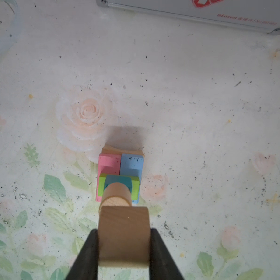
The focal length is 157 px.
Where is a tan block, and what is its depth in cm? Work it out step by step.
Pixel: (123, 219)
Endpoints: (98, 236), (150, 237)
Span in pixels = √((150 - 98)² + (237 - 236)²) = 52 px
True span ≈ 2.9 cm
Depth = focal length · true span / span in pixels = 157 · 2.9 / 52 = 8.8 cm
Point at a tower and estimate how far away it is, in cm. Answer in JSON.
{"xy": [108, 162], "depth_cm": 20.2}
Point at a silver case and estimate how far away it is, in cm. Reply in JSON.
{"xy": [219, 10], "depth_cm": 18.7}
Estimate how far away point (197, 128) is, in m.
0.24
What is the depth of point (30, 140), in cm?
24.3
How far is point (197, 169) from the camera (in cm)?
24.9
